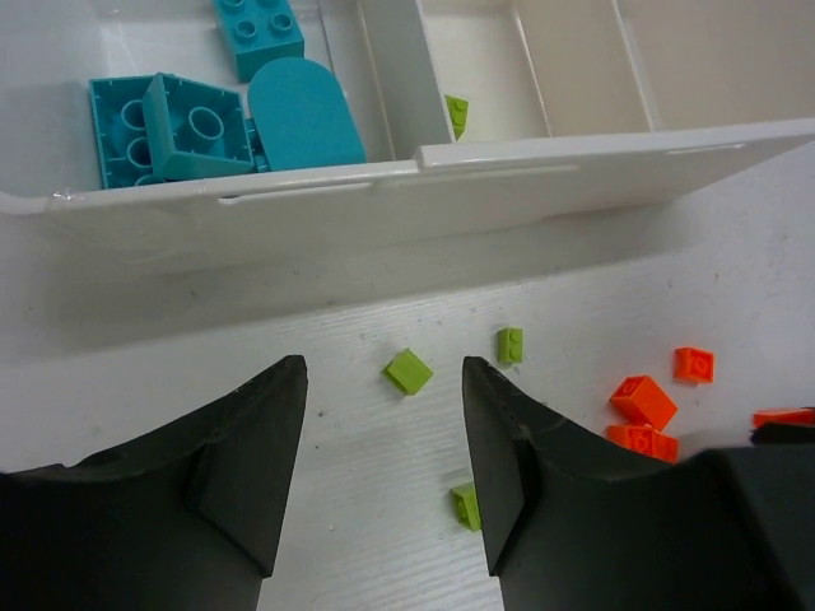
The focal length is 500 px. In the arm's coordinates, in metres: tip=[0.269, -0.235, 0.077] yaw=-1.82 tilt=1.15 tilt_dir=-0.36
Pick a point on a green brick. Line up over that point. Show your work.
Green brick: pixel (511, 337)
Going straight down, the gripper lands at: (359, 388)
Gap right in the image ≈ 0.068 m
Gap up in the image ≈ 0.024 m
Image right, in the arm's axes = (cos(yaw), sin(yaw)) = (cos(-1.82), sin(-1.82)) = (-0.247, -0.969)
Image up, in the arm's axes = (-sin(yaw), cos(yaw)) = (0.969, -0.247)
Move = gap right * image right + gap up * image up = 0.068 * (-0.247, -0.969) + 0.024 * (0.969, -0.247) = (0.006, -0.072) m
Target = tip + move = (0.269, -0.235) + (0.006, -0.072) = (0.275, -0.307) m
Length of the move = sqrt(0.006^2 + (-0.072)^2) = 0.072 m
Lined up already (within 0.02 m)? 0.072 >= 0.02, so no
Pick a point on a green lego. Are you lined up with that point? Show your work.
Green lego: pixel (409, 374)
Going straight down, the gripper lands at: (359, 388)
Gap right in the image ≈ 0.019 m
Gap up in the image ≈ 0.005 m
Image right, in the arm's axes = (cos(yaw), sin(yaw)) = (cos(-1.82), sin(-1.82)) = (-0.247, -0.969)
Image up, in the arm's axes = (-sin(yaw), cos(yaw)) = (0.969, -0.247)
Move = gap right * image right + gap up * image up = 0.019 * (-0.247, -0.969) + 0.005 * (0.969, -0.247) = (0.000, -0.020) m
Target = tip + move = (0.269, -0.235) + (0.000, -0.020) = (0.269, -0.255) m
Length of the move = sqrt(0.000^2 + (-0.020)^2) = 0.02000 m
Lined up (within 0.02 m)? 0.02000 >= 0.02, so no
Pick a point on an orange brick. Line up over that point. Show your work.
Orange brick: pixel (638, 400)
Going straight down, the gripper lands at: (359, 388)
Gap right in the image ≈ 0.129 m
Gap up in the image ≈ -0.005 m
Image right, in the arm's axes = (cos(yaw), sin(yaw)) = (cos(-1.82), sin(-1.82)) = (-0.247, -0.969)
Image up, in the arm's axes = (-sin(yaw), cos(yaw)) = (0.969, -0.247)
Move = gap right * image right + gap up * image up = 0.129 * (-0.247, -0.969) + (-0.005) * (0.969, -0.247) = (-0.037, -0.124) m
Target = tip + move = (0.269, -0.235) + (-0.037, -0.124) = (0.232, -0.359) m
Length of the move = sqrt((-0.037)^2 + (-0.124)^2) = 0.129 m
Lined up already (within 0.02 m)? 0.129 >= 0.02, so no
